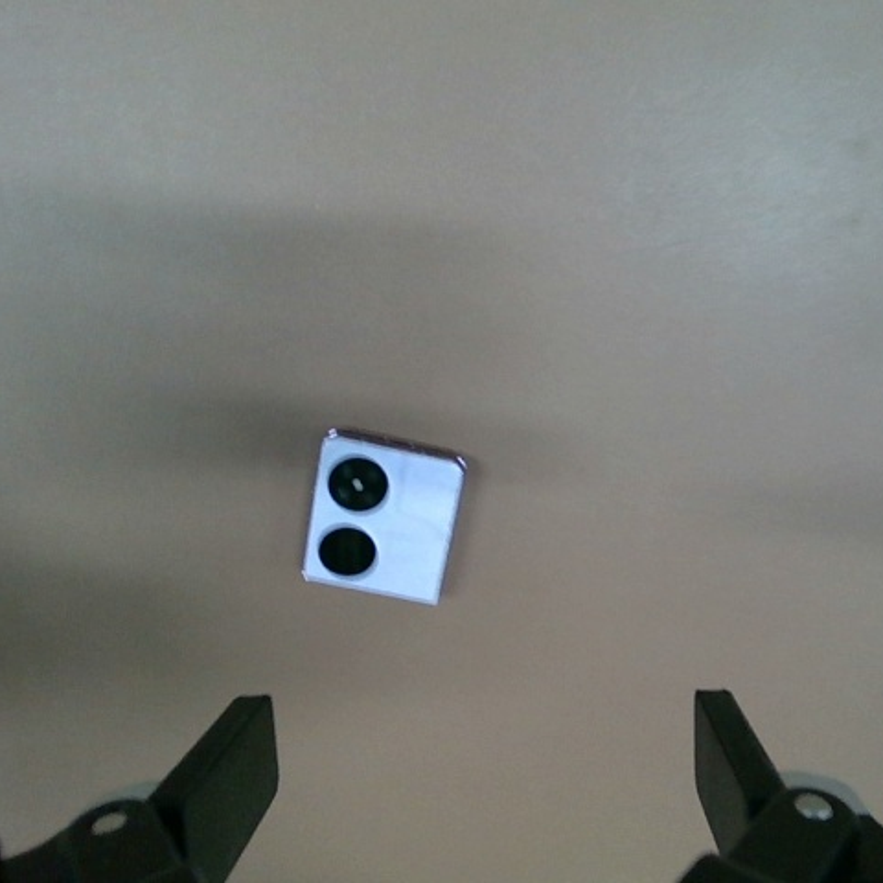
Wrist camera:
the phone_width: 7.7 centimetres
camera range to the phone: 37.8 centimetres
